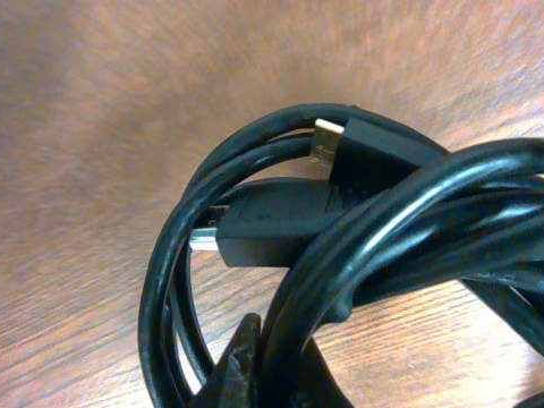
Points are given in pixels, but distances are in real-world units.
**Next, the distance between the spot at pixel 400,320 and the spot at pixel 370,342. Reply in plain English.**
About 0.016 metres, straight-line.

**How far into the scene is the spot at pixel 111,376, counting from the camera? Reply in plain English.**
Somewhere near 0.175 metres.

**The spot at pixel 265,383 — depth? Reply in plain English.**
Approximately 0.069 metres.

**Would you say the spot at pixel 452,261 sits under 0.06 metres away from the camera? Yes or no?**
No.

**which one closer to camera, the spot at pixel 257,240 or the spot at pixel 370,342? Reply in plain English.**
Closer: the spot at pixel 257,240

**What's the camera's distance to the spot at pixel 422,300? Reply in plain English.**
Estimated at 0.143 metres.

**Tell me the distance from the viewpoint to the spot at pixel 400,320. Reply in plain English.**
Approximately 0.145 metres.

